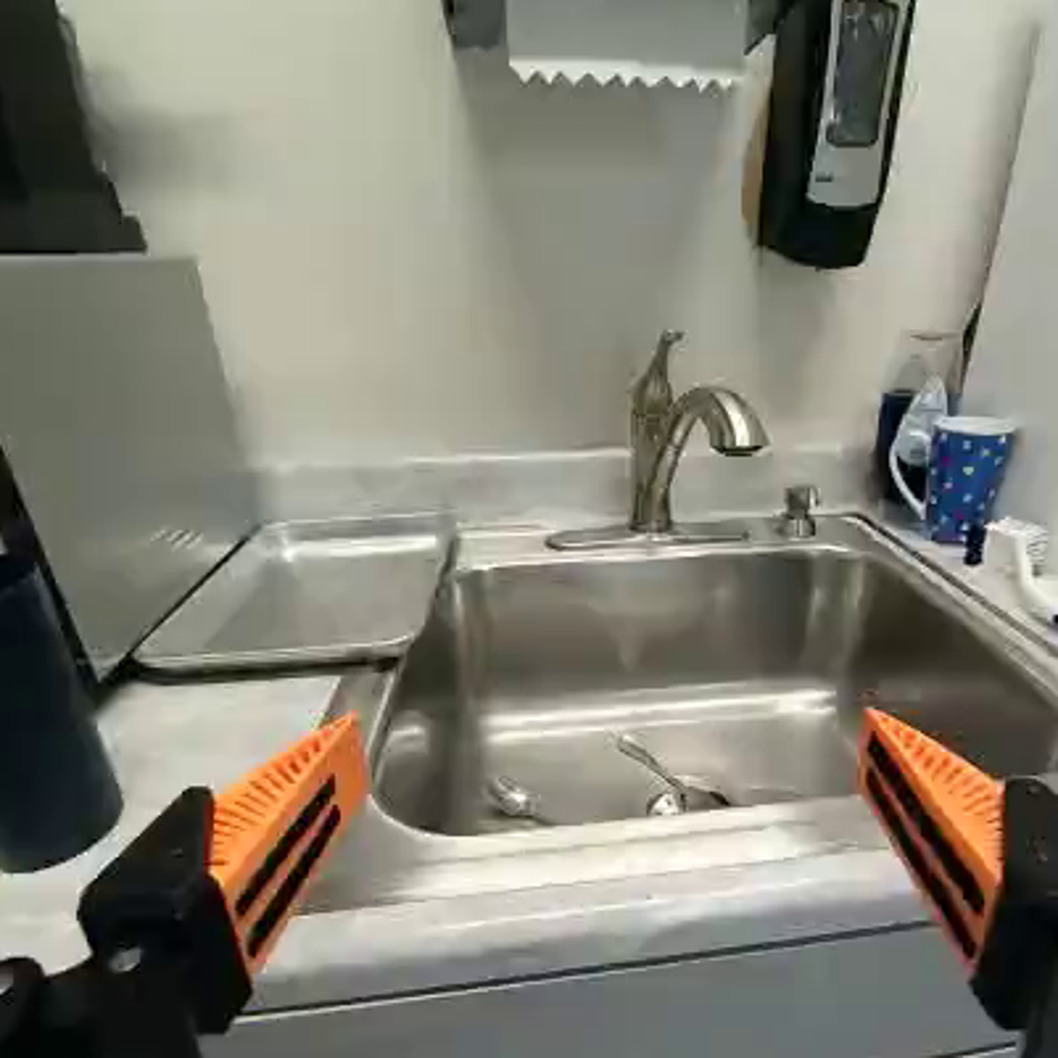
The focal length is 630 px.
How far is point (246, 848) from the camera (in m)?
0.125
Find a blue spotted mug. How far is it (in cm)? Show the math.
Location: (972, 444)
Edge pixels: (934, 438), (994, 501)
Span in pixels = sqrt((994 - 934)**2 + (501 - 438)**2) = 87 px
Physical span ~ 10.4 cm
Distance = focal length * physical span / span in pixels = 630 * 10.4 / 87 = 75.3 cm
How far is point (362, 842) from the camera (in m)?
0.385
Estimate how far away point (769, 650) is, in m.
0.822
